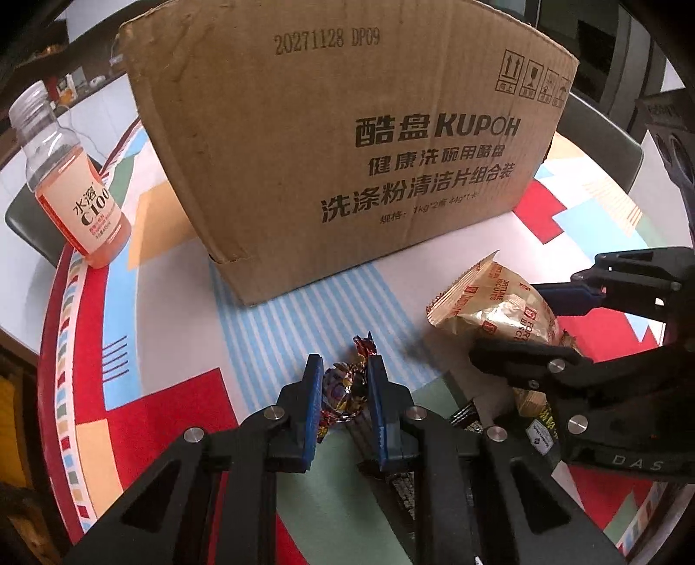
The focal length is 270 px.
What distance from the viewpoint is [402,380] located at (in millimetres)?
129

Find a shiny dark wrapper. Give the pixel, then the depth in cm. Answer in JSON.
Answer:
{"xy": [342, 391], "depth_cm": 11.2}

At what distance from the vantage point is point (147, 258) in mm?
176

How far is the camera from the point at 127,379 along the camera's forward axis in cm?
12.5

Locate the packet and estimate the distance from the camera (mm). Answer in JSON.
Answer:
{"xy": [491, 304], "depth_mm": 111}

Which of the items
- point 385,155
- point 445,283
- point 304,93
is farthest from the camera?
point 445,283

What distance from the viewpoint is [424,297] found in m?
0.153

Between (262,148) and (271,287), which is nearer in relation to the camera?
(262,148)

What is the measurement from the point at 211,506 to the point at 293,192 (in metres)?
0.110

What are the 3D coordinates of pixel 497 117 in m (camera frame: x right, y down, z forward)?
(0.077, -0.090, 0.096)

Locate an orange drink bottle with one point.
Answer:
[73, 183]

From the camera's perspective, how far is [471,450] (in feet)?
0.205

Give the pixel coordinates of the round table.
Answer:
(456, 270)

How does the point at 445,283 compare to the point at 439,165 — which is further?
the point at 445,283

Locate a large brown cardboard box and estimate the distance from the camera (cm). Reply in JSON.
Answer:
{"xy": [347, 152], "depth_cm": 9.0}

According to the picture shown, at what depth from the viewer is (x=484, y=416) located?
0.115 metres

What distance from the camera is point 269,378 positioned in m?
0.130

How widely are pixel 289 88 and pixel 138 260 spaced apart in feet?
0.654

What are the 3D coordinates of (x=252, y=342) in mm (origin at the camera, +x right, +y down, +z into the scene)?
(-51, 26, 140)

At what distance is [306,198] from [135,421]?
0.161m

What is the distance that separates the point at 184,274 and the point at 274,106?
0.472 ft

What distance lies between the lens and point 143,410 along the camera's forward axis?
4.55 inches
